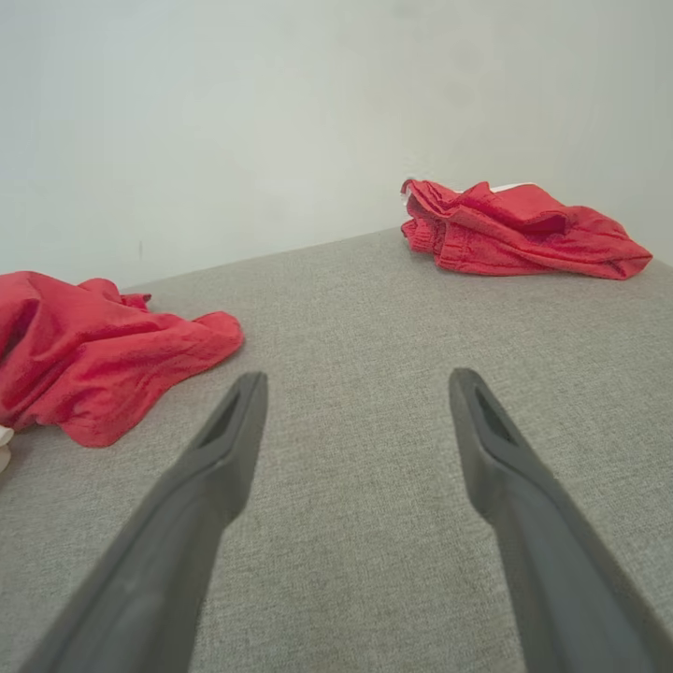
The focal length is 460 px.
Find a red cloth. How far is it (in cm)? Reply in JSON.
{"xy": [508, 232], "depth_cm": 33.2}
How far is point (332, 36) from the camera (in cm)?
51.8
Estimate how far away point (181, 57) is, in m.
0.498
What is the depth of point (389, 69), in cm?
54.5
